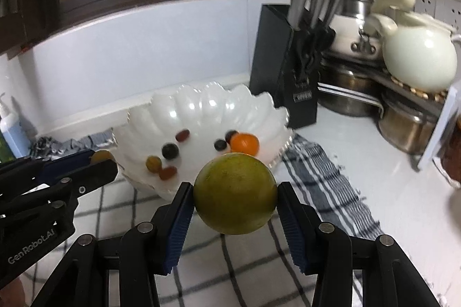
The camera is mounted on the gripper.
In comparison to the large yellow-green fruit at (235, 188), how is the white scalloped ceramic bowl at (210, 111) placed relative to the camera: closer or farther? Answer: Farther
Is the large yellow-green fruit at (235, 188) over 3 cm wide? Answer: Yes
Is the large yellow-green fruit at (235, 188) supposed to come closer to the camera or go farther from the camera to get to the black knife block at (275, 63)? Answer: Farther
